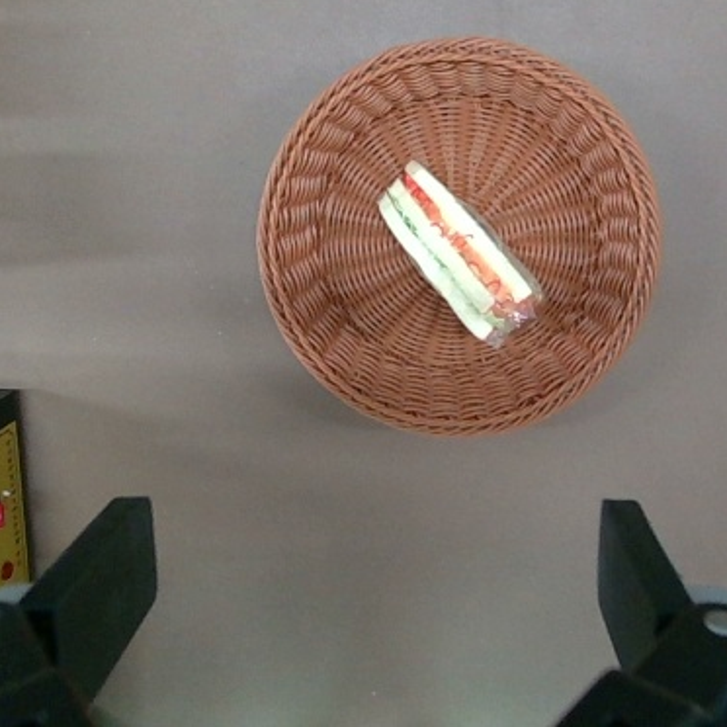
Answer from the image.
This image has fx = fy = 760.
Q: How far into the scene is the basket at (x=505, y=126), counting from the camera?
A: About 57.8 centimetres from the camera.
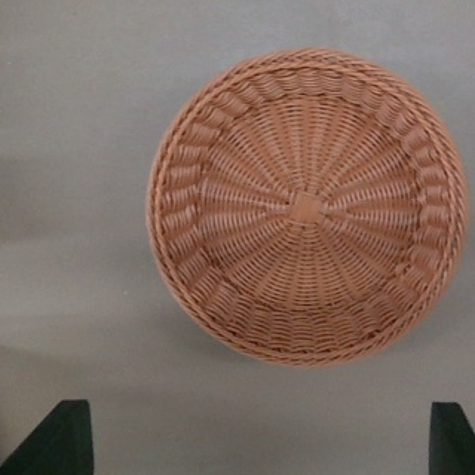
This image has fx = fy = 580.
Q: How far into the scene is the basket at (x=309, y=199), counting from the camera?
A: About 56.7 centimetres from the camera.
